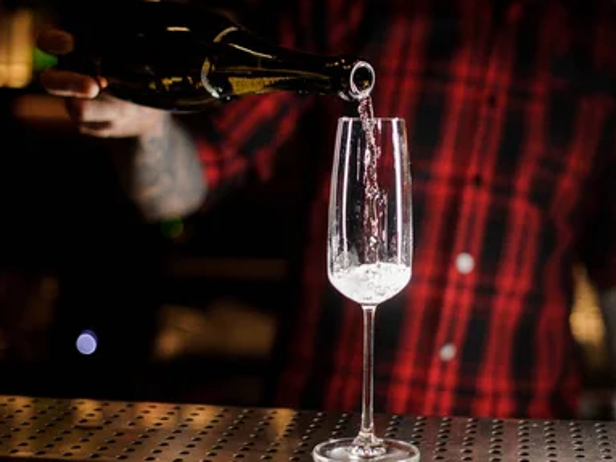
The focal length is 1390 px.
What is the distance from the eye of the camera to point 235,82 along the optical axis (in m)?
1.65

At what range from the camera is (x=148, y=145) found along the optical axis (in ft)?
6.70

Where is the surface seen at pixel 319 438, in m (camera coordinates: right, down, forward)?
(0.01, 0.20, 1.35)

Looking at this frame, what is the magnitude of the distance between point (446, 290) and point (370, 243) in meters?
0.98

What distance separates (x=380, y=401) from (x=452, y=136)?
17.4 inches

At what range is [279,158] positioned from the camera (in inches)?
92.9

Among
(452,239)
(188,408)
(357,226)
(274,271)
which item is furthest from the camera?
(274,271)

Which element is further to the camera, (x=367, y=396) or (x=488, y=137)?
(x=488, y=137)

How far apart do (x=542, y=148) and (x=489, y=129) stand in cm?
9

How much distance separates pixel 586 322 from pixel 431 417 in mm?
2029

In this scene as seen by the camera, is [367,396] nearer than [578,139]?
Yes

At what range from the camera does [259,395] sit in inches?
138

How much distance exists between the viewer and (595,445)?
1337 millimetres

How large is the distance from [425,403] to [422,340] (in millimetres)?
100

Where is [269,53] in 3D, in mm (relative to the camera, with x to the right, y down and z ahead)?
(-43, -198, 1560)

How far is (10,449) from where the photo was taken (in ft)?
4.28

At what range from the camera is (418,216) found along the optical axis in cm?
224

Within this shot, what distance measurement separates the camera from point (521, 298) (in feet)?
7.33

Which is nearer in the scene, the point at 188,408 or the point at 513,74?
the point at 188,408

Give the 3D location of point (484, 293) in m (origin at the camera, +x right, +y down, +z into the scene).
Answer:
(0.28, 0.10, 2.23)

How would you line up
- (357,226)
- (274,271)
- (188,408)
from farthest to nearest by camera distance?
(274,271)
(188,408)
(357,226)

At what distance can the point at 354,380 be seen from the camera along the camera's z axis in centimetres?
220

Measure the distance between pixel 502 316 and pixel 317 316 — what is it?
30cm
